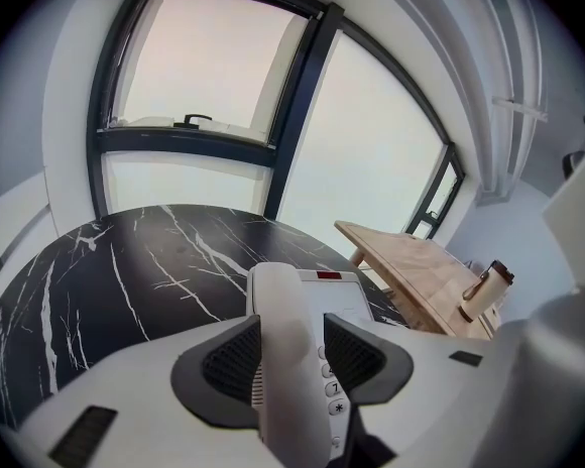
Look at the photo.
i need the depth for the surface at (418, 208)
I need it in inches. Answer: 51.6in
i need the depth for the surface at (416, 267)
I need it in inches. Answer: 17.5in
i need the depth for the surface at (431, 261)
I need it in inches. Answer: 22.2in
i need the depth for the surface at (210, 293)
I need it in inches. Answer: 8.0in
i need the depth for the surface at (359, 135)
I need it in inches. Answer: 31.8in
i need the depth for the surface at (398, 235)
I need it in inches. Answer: 30.2in
